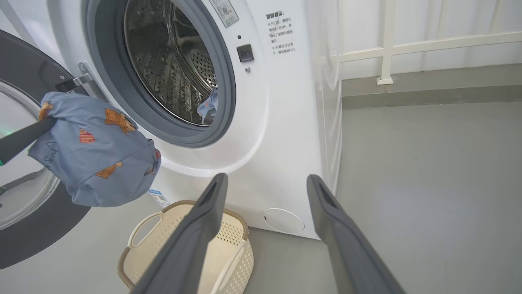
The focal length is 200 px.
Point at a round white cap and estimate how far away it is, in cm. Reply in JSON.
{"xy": [284, 221], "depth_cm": 50.4}
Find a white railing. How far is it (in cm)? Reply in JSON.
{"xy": [409, 47], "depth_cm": 87.8}
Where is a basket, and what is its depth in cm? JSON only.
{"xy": [228, 240], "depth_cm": 58.9}
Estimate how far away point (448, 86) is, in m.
0.811
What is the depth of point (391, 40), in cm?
88.0
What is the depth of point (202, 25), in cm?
29.6
